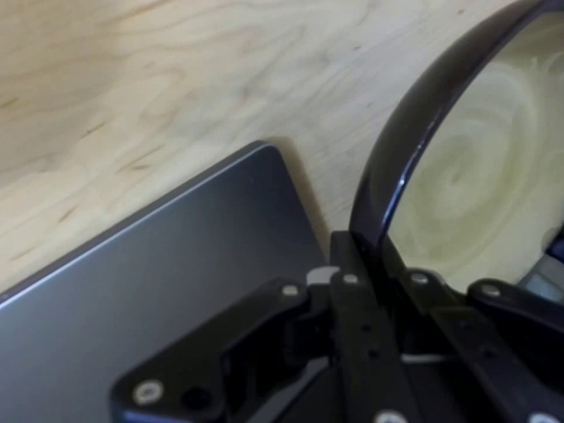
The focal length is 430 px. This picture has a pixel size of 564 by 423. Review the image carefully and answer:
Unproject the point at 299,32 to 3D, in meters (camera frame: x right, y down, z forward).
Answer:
(0.010, -0.097, 0.235)

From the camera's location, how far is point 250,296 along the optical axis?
118mm

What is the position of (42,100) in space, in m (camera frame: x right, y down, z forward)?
(-0.103, -0.048, 0.185)

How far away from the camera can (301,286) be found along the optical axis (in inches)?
4.87

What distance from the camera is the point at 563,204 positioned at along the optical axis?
23.3 centimetres

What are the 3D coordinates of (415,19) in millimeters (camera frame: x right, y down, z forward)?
(83, -120, 270)

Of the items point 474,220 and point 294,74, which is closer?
point 474,220

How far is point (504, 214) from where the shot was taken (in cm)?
22.4

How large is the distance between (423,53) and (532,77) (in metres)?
0.108

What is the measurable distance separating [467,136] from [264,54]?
0.111m

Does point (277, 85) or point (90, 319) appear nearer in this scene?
point (90, 319)

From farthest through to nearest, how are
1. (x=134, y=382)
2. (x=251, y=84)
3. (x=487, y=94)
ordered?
(x=251, y=84)
(x=487, y=94)
(x=134, y=382)

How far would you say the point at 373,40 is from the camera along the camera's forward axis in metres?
0.260

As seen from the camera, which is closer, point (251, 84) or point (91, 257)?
point (91, 257)

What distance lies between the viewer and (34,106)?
0.184 meters

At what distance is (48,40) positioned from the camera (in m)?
0.180

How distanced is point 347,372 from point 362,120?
0.713 feet

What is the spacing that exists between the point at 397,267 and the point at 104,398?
183mm

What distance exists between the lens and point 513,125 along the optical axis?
0.657ft

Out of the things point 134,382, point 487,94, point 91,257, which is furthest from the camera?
point 91,257

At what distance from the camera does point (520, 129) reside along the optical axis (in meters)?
0.203

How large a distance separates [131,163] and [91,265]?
2.10 inches

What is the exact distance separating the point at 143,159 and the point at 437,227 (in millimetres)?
149
